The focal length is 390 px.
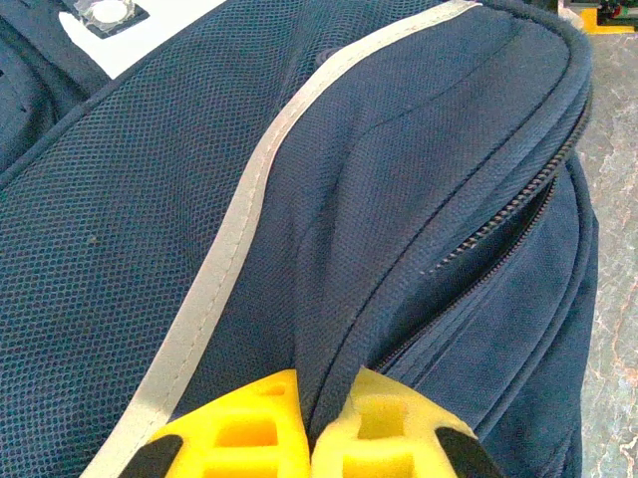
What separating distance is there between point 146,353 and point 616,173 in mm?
356

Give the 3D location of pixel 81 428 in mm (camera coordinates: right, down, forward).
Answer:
(-60, 49, 100)

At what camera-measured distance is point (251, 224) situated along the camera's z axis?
11.5 centimetres

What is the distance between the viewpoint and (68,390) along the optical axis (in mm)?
102

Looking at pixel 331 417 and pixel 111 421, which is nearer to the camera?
pixel 331 417

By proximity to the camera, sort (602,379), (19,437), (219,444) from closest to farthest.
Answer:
(219,444) → (19,437) → (602,379)

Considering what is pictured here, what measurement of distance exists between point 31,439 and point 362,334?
91mm

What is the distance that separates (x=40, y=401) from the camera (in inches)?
3.94

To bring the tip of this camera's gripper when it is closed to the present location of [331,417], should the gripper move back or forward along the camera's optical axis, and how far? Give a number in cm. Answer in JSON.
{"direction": "back", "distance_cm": 2.8}

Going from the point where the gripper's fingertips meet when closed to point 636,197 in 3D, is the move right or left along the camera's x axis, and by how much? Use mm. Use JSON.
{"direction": "right", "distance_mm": 247}

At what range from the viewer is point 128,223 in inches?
4.68

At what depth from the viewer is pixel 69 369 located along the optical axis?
0.10 m

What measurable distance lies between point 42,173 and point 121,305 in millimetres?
47

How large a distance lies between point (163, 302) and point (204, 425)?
5.4 cm

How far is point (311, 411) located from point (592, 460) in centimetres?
25.4

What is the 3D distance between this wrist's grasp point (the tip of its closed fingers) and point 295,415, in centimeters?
2.6

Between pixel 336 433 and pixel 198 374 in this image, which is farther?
pixel 198 374

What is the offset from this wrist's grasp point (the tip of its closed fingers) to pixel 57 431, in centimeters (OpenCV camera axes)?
(-6.7, 1.4, 0.5)

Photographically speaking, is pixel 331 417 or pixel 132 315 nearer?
pixel 331 417

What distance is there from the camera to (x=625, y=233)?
0.29m

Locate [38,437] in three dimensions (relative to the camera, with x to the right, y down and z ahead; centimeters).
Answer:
(-7.0, 5.0, 9.8)

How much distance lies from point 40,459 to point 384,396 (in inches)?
3.52

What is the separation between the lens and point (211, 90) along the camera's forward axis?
5.08 inches

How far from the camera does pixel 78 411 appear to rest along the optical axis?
101mm

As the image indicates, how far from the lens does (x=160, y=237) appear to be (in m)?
0.12

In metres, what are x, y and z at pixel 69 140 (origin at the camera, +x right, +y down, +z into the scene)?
(-0.076, -0.031, 0.121)

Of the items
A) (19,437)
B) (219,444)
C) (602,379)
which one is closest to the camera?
(219,444)
